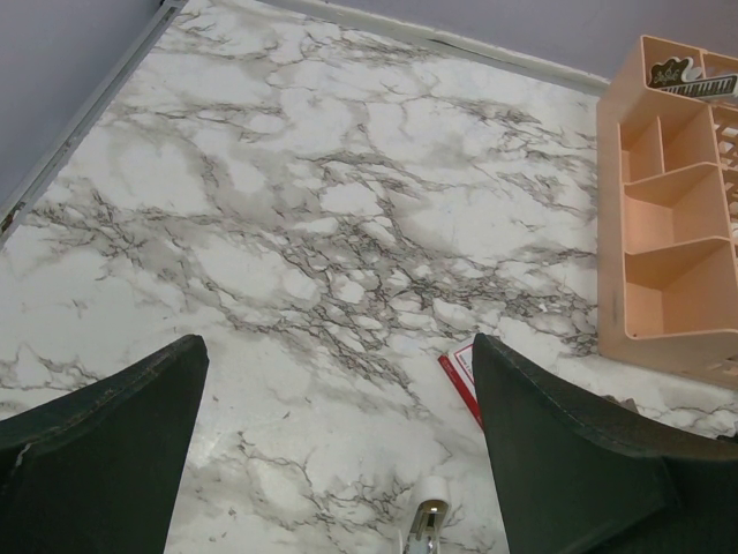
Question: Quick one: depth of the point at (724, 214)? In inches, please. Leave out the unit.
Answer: 16.0

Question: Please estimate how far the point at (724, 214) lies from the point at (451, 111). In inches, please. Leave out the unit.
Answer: 11.0

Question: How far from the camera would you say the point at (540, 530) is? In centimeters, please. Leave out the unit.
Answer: 9.5

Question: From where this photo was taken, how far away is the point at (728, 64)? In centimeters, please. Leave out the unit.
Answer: 50.9

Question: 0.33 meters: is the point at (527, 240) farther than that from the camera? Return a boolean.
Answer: true

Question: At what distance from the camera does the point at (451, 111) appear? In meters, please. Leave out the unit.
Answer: 0.552

